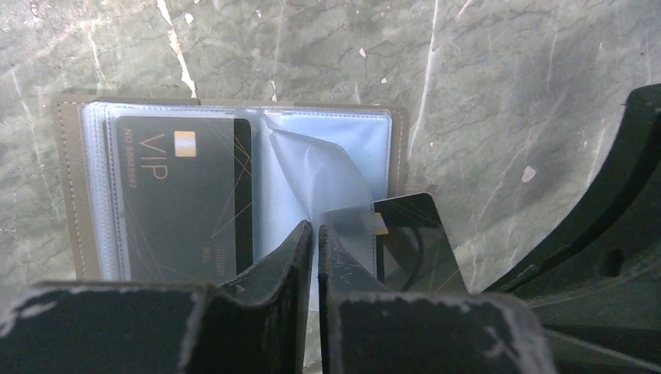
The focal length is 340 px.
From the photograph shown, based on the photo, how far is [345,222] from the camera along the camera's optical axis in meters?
0.15

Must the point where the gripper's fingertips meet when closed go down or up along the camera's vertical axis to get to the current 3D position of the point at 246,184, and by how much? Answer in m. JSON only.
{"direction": "up", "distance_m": 0.020}

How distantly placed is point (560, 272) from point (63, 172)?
0.671ft

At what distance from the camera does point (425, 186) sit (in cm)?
19.0

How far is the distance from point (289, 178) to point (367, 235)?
0.04 m

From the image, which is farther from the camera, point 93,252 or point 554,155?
point 554,155

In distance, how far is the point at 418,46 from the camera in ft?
0.57

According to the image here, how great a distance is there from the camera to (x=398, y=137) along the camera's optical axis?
0.18m

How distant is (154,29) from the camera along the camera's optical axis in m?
0.15

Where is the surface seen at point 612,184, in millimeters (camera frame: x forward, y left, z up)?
(107, -91, 2)

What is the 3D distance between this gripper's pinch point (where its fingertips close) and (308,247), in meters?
0.02

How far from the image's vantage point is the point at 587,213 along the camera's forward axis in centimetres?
11.4

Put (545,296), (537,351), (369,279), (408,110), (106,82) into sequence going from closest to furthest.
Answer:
(537,351), (369,279), (545,296), (106,82), (408,110)

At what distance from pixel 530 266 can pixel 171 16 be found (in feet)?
0.59

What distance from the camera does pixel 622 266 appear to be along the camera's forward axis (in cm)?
9.4

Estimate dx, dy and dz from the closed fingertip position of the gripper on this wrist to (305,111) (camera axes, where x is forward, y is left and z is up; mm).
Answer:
(9, 5, 54)

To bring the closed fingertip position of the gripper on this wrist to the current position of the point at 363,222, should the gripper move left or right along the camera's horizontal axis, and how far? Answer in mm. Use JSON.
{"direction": "right", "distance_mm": 21}

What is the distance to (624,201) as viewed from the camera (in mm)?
102

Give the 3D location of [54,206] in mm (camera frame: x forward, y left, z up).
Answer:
(152, 126, -8)

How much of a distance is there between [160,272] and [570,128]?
9.58 inches

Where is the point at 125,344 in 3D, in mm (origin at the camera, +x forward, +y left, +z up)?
(32, 20, -15)

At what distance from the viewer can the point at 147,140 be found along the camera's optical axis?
0.14 m

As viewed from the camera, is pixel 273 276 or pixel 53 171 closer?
pixel 273 276

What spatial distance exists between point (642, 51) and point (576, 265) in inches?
7.15

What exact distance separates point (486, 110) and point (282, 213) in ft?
0.42

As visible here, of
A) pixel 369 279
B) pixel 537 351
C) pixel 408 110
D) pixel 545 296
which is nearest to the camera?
pixel 537 351

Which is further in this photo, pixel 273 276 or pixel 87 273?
pixel 87 273
